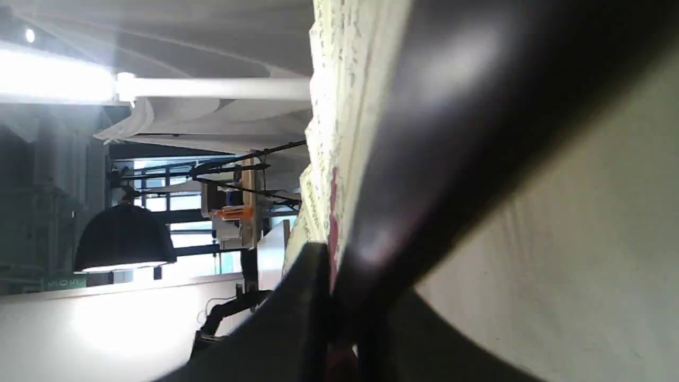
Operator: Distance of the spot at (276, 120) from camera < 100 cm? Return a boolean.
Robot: False
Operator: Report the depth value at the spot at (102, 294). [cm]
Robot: Maybe 400.0 cm.
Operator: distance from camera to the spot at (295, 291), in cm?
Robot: Maybe 9.1 cm.
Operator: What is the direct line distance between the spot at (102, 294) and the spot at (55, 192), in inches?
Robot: They're about 74.9 in apart.
